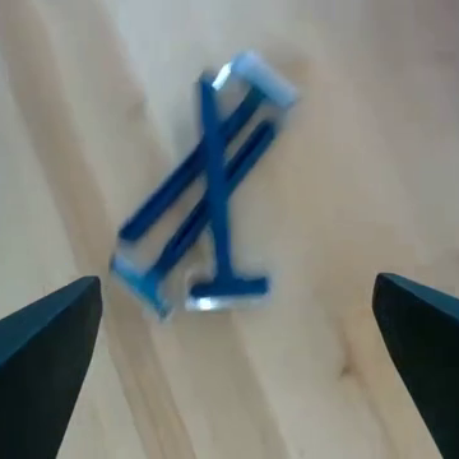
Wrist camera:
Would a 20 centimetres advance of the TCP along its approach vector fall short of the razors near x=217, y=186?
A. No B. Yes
A
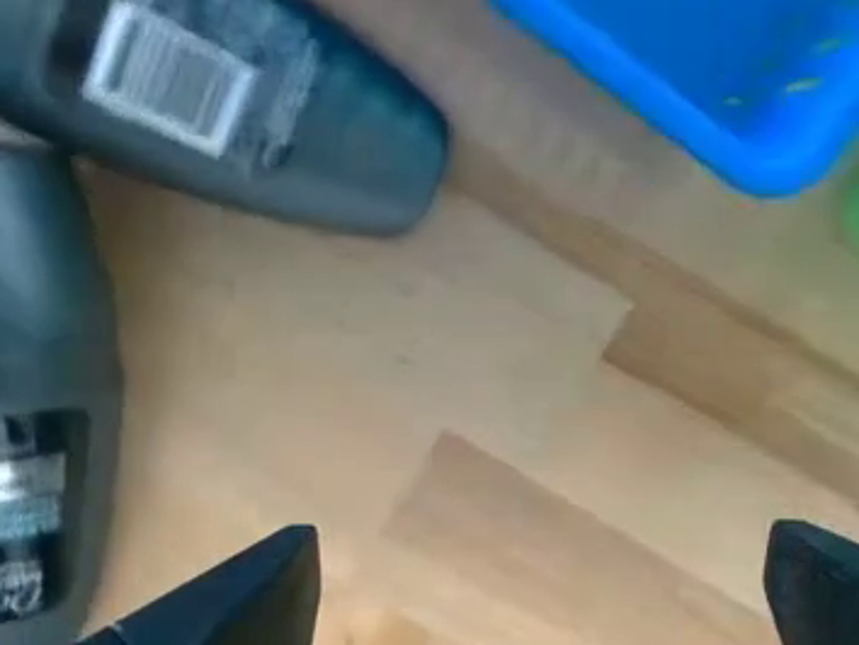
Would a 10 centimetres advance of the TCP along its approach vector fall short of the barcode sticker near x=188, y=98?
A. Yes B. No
B
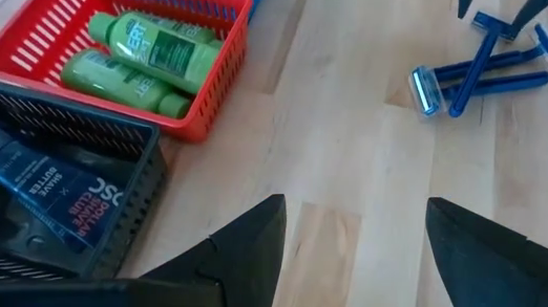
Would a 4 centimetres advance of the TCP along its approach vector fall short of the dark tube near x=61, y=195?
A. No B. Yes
B
